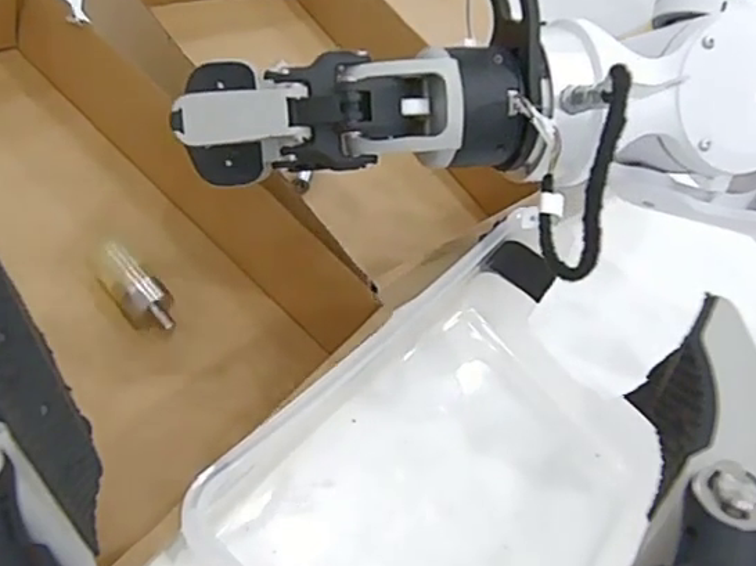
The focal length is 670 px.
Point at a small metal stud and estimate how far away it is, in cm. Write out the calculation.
Position in the image: (130, 281)
Opposite edges: (103, 245), (168, 331)
Size in the image = √((168 − 103)² + (331 − 245)²) = 108 px
True size ≈ 6.4 cm
Depth = focal length × true size / size in the image = 670 × 6.4 / 108 = 39.7 cm
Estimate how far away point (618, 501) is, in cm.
44.0
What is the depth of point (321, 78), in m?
0.272
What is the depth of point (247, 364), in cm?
37.9
